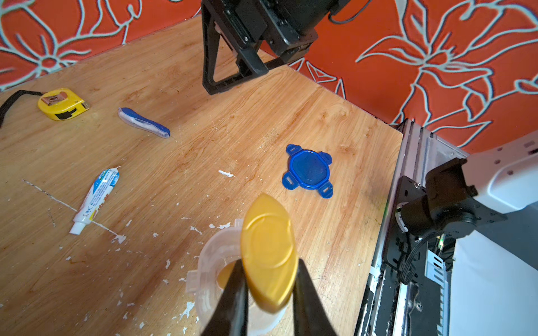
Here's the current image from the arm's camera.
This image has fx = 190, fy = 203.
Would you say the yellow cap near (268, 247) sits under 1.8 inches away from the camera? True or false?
false

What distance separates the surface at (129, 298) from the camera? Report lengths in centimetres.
23.7 centimetres

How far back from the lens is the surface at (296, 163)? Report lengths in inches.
15.5 inches

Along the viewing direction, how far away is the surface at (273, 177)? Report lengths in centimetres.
37.0 centimetres

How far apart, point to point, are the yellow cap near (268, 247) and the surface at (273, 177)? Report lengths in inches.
11.3 inches

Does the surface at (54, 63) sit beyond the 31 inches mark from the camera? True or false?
false

